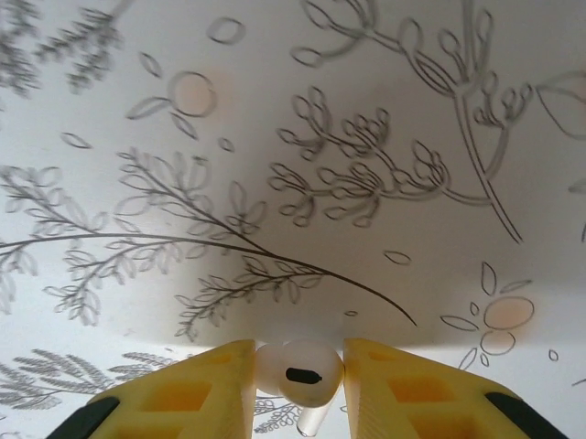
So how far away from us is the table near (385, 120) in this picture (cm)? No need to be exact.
That's 7 centimetres.
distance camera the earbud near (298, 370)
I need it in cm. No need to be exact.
9 centimetres, roughly.
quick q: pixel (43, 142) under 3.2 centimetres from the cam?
no
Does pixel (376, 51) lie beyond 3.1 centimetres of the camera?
yes
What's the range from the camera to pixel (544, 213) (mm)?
Estimated at 82 millimetres.
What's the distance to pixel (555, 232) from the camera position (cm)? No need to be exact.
I'd estimate 8 centimetres.
